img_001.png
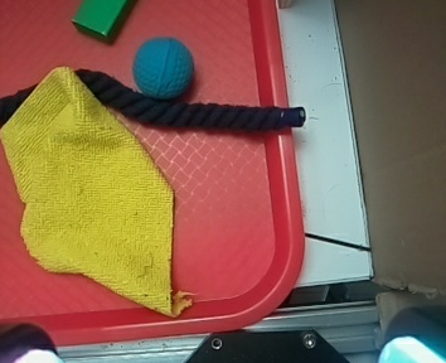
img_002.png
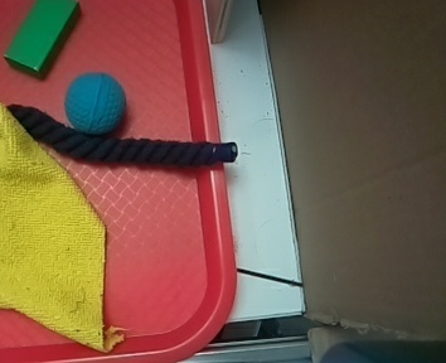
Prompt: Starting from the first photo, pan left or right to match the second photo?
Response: Right.

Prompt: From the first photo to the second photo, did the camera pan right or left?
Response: Right.

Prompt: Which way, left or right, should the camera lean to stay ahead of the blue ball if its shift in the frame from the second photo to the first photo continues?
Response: Right.

